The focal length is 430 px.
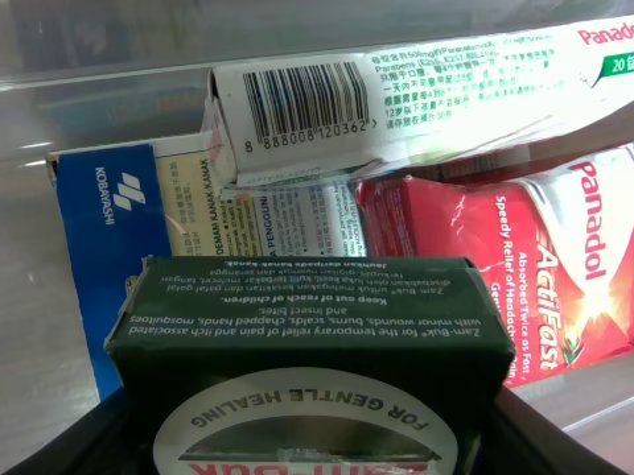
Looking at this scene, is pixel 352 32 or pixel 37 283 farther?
pixel 352 32

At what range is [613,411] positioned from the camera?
0.231m

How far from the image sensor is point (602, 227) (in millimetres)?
132

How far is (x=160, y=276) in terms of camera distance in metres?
0.077

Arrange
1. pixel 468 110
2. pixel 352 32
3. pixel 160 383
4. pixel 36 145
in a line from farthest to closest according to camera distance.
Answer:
pixel 352 32
pixel 36 145
pixel 468 110
pixel 160 383

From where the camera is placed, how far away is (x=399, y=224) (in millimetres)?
123

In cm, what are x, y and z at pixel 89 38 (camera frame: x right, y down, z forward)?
(-8.1, -7.1, 14.9)

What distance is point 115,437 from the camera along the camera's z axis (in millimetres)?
68

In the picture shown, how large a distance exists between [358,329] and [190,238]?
0.262ft

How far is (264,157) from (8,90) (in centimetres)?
11.4

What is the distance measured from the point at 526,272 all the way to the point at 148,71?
0.144 meters

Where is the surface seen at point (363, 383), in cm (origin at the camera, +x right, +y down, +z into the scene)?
(0.7, 2.2, 6.6)

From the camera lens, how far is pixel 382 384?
6.7 centimetres

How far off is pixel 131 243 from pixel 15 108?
6.9 centimetres

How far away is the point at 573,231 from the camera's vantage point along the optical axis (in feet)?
0.421

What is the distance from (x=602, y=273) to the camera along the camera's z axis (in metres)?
0.134

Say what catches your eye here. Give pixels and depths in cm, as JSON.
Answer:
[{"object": "green box", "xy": [303, 329], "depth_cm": 6.6}]

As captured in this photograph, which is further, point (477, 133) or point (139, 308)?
point (477, 133)
